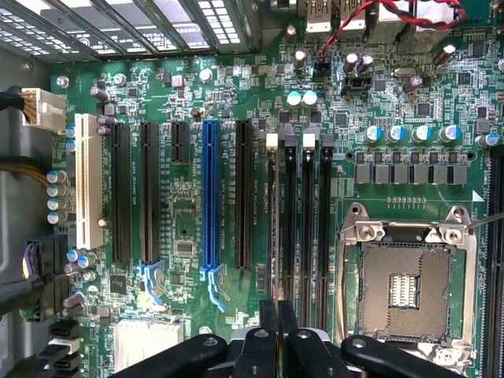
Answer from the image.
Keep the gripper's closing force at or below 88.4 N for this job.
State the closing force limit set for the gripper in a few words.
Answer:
88.4 N at most
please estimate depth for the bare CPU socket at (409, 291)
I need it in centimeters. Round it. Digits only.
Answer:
18
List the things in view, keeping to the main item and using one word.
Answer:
Motherboard
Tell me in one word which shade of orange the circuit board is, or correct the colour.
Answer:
Green
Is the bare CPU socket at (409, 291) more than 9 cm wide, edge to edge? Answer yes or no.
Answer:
no
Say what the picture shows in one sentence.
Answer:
A black gripper reaches over a green computer motherboard with an empty CPU socket, several long slots and some cables around the edges.
